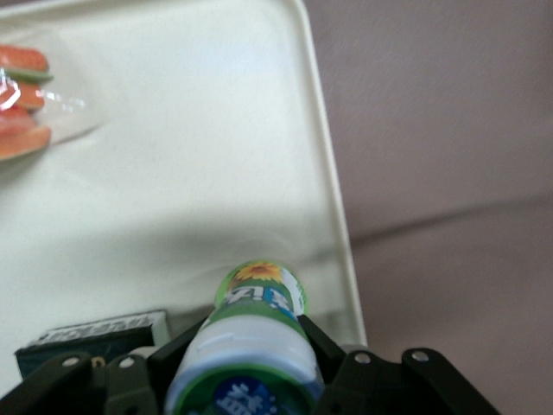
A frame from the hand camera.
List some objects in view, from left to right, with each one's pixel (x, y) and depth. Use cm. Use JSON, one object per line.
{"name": "black box", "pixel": [109, 339], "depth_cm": 17.4}
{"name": "white tray", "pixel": [210, 154], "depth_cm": 18.5}

